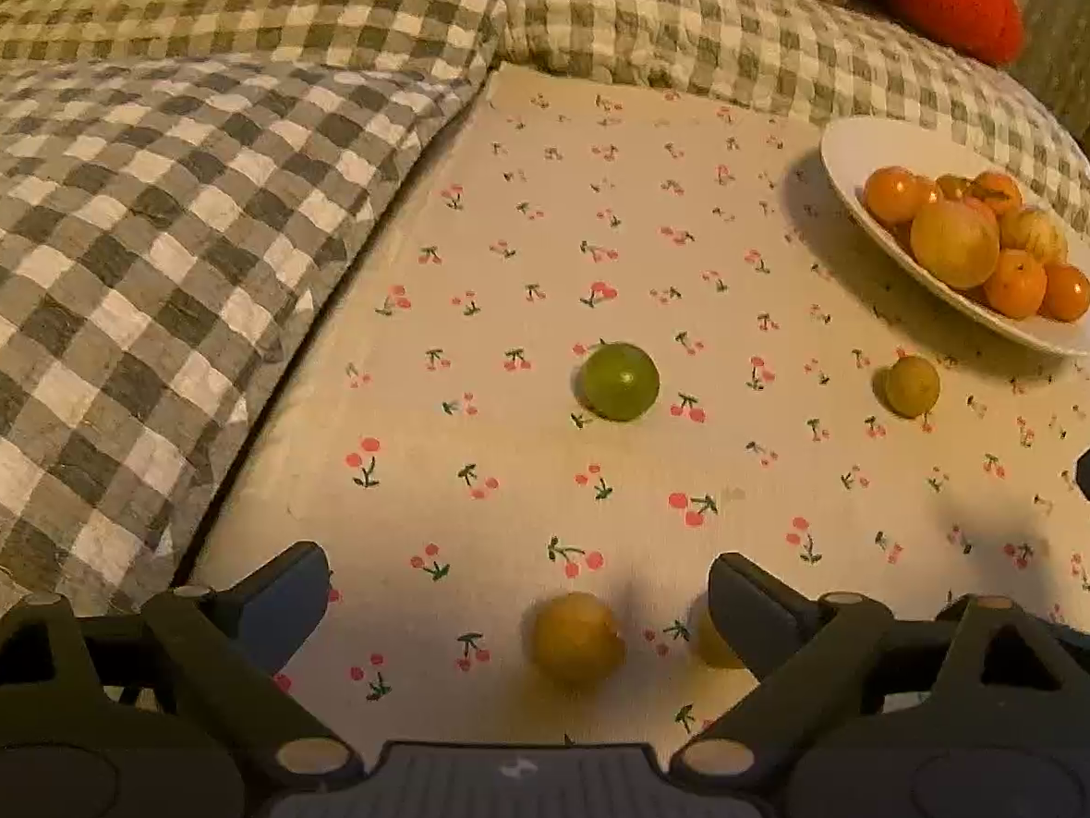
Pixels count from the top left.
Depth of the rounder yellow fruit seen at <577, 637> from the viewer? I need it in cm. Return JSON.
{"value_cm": 17.4}
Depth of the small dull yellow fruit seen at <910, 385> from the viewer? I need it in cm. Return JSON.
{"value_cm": 25.6}
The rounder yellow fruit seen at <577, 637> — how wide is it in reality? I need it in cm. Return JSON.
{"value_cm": 2.6}
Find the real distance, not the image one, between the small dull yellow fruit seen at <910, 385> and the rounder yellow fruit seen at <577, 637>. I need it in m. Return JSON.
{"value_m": 0.184}
